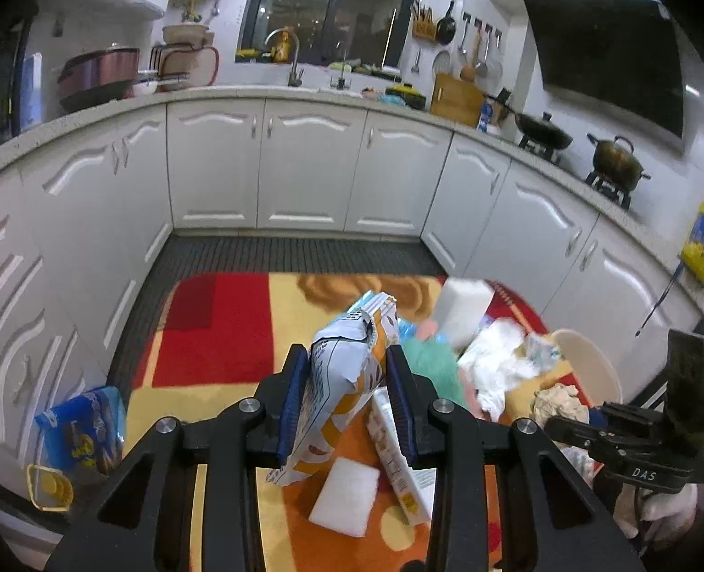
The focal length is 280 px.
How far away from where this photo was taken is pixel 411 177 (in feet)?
4.468

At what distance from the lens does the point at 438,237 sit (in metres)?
1.446

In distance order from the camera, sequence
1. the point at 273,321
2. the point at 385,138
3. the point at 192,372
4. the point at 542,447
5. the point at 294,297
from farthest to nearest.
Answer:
the point at 385,138 → the point at 294,297 → the point at 273,321 → the point at 192,372 → the point at 542,447

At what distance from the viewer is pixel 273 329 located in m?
0.310

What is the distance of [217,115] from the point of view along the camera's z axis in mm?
950

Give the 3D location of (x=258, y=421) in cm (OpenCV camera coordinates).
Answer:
(-2.7, 3.9, 7.2)

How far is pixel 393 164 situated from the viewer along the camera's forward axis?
130.1 cm

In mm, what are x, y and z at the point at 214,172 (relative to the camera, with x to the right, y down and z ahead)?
(-633, -524, 1116)

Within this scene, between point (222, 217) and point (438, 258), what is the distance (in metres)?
1.125

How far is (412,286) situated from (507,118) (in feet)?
5.105

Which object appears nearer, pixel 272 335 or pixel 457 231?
pixel 272 335

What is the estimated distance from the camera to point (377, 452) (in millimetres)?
218

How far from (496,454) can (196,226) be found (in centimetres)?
149.3

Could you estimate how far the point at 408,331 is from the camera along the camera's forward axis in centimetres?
29.0

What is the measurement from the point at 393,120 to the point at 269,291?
1.155 metres

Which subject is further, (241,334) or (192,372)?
(241,334)

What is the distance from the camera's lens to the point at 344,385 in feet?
0.334
